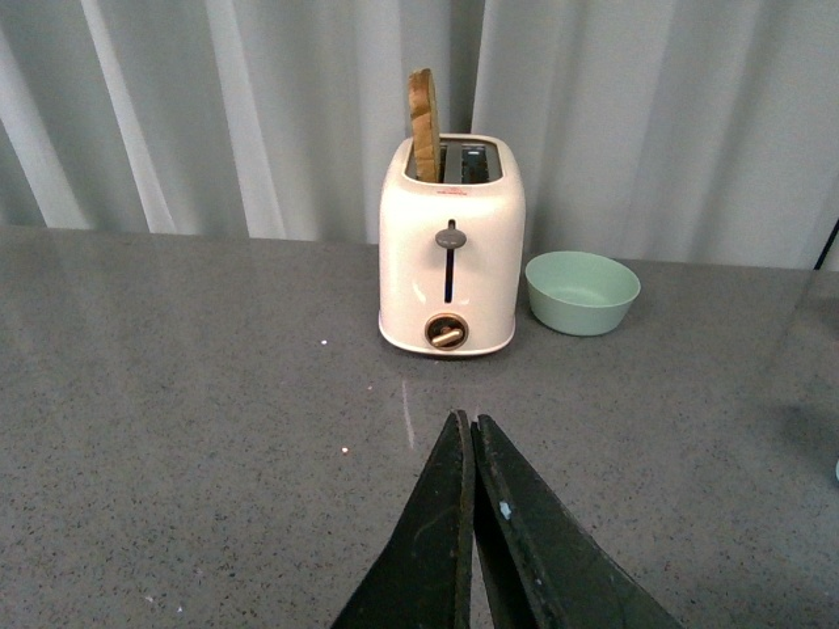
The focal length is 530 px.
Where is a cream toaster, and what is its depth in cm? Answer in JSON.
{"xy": [452, 232], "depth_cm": 40.8}
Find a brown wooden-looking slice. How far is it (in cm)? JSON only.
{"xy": [421, 81], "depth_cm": 46.1}
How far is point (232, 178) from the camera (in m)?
0.712
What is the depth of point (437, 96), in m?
0.605
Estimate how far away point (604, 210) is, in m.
0.673
